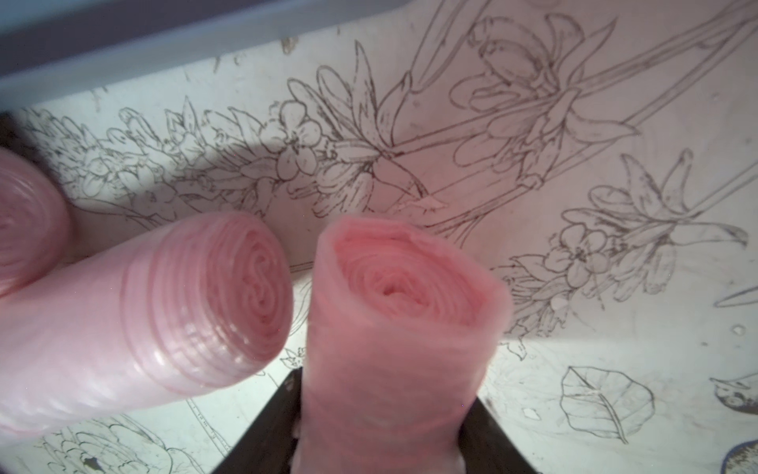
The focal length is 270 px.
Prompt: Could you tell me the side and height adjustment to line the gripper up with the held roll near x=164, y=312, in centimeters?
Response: It needs 5.0 cm to the left and 4.4 cm up.

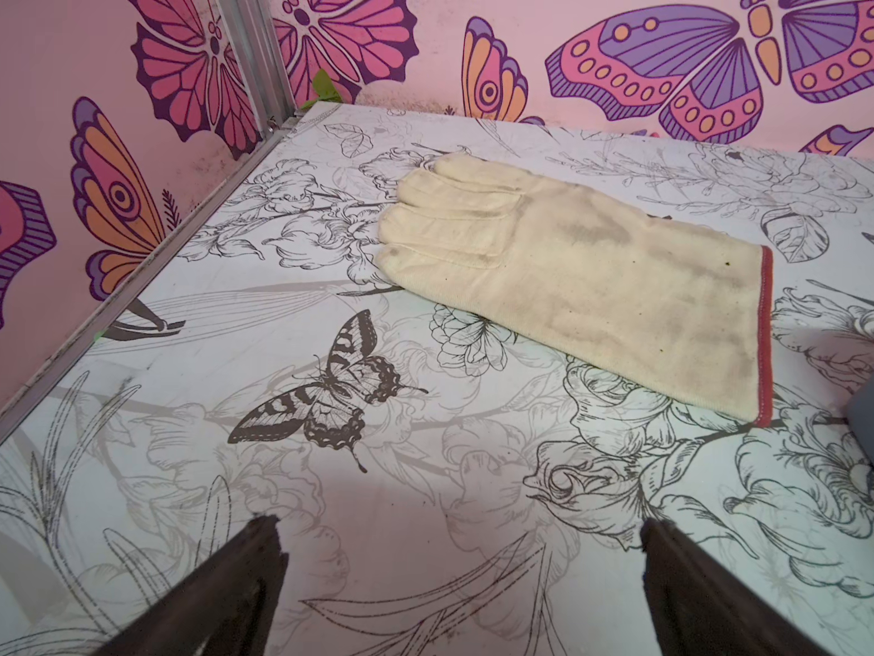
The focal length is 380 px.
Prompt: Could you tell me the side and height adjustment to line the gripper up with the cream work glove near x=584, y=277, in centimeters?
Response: It needs 7.1 cm to the right and 1.2 cm up.

